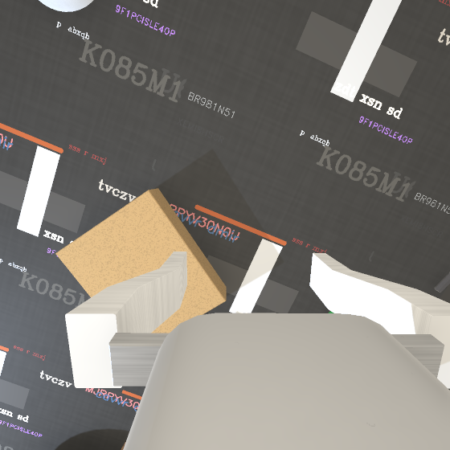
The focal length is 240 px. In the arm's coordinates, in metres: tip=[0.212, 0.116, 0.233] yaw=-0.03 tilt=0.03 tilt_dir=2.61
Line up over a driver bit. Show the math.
Driver bit: at (443, 284)
Where the gripper would land: (239, 224)
Offset right in the picture ~ 0.252 m
Offset up in the picture ~ -0.069 m
Picture right, in the arm's axes = (cos(yaw), sin(yaw)) = (cos(-0.03), sin(-0.03)) = (1.000, -0.030)
Picture up, in the arm's axes = (-sin(yaw), cos(yaw)) = (0.030, 1.000)
Move = offset right * picture right + offset up * picture up = 0.252 * (1.000, -0.030) + (-0.069) * (0.030, 1.000) = (0.250, -0.077) m
Goal = tip + move = (0.212, 0.116) + (0.250, -0.077) = (0.462, 0.039) m
Distance to move = sqrt(0.250**2 + (-0.077)**2) = 0.262 m
Lined up already (within 0.02 m)? 0.262 >= 0.02, so no
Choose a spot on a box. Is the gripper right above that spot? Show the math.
Box: at (141, 252)
Where the gripper would land: (239, 224)
Offset right in the picture ~ -0.107 m
Offset up in the picture ~ -0.026 m
Picture right, in the arm's axes = (cos(yaw), sin(yaw)) = (cos(-0.03), sin(-0.03)) = (1.000, -0.030)
Picture up, in the arm's axes = (-sin(yaw), cos(yaw)) = (0.030, 1.000)
Move = offset right * picture right + offset up * picture up = -0.107 * (1.000, -0.030) + (-0.026) * (0.030, 1.000) = (-0.108, -0.023) m
Goal = tip + move = (0.212, 0.116) + (-0.108, -0.023) = (0.104, 0.093) m
Distance to move = sqrt((-0.108)**2 + (-0.023)**2) = 0.110 m
Lined up (within 0.02 m)? 0.110 >= 0.02, so no
